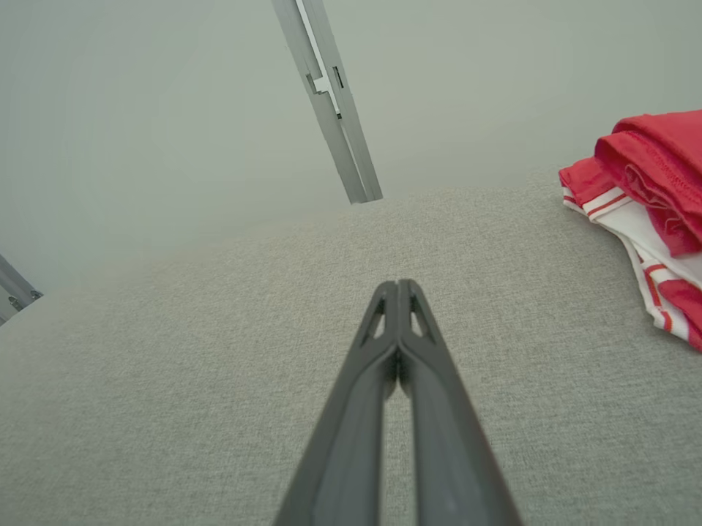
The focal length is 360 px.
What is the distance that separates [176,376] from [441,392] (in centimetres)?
27.3

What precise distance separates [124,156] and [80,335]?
538 millimetres

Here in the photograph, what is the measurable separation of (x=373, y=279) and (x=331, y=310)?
44 mm

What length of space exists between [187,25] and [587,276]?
2.419 ft

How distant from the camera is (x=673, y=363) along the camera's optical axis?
0.541 feet

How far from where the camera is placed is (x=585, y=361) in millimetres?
183

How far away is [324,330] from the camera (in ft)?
0.886

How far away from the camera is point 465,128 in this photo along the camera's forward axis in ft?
2.152

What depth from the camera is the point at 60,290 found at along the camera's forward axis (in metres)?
0.583

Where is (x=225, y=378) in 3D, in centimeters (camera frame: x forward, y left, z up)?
(26.7, 8.9, -8.3)

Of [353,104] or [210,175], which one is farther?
[210,175]

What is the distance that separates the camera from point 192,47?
0.658 metres

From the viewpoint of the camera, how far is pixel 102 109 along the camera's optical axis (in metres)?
0.751

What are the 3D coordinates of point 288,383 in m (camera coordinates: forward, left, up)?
(0.243, 0.041, -0.079)

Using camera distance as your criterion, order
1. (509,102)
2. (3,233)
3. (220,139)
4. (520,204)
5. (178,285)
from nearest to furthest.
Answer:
1. (520,204)
2. (178,285)
3. (509,102)
4. (220,139)
5. (3,233)

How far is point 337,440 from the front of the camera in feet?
0.200

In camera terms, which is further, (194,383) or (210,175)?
(210,175)

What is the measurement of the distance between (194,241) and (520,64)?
796 mm

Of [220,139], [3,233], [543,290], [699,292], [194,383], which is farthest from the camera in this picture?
[3,233]

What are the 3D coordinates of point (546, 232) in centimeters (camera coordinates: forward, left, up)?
(27.6, -15.7, 2.5)

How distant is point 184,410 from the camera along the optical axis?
256 millimetres

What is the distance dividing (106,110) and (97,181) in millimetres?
176

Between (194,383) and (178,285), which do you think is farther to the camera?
(178,285)
